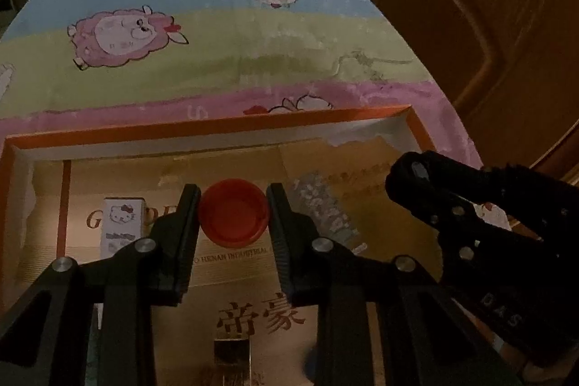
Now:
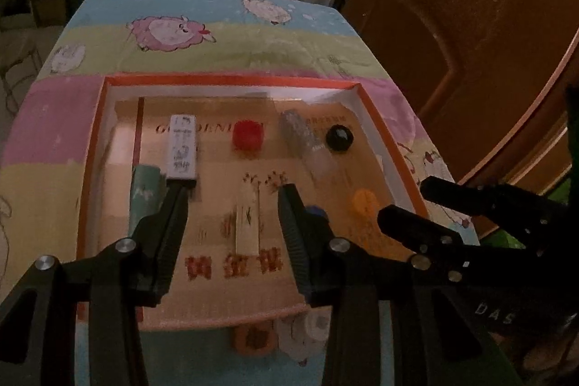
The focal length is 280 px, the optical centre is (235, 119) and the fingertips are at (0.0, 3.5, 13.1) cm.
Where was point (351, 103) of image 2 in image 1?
[395, 135]
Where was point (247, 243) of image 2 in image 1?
out of view
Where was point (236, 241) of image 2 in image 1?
out of view
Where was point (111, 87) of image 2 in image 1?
[19, 151]
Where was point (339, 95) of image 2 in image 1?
[378, 125]
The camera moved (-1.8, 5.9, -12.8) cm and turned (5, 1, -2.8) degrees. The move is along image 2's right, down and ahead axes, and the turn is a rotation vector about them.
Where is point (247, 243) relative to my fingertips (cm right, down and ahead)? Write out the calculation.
Same point in image 1: out of view, so can't triangulate
Depth ≈ 18.9 cm
Right of the camera ≈ 0.9 cm
Down from the camera ≈ 9.0 cm
Offset = (right, down, depth) - fingertips = (0.9, 9.0, 18.9) - (0.0, 3.5, 13.1) = (0.9, 5.5, 5.8) cm
Between the fingers? no
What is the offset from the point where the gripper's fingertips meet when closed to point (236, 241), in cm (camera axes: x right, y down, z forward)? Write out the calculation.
Same point in image 1: out of view, so can't triangulate
Depth ≈ 18.9 cm
Right of the camera ≈ 0.1 cm
Down from the camera ≈ 8.8 cm
Offset = (right, down, depth) - fingertips = (0.1, 8.8, 18.9) - (0.0, 3.5, 13.1) = (0.1, 5.3, 5.8) cm
Between the fingers? no
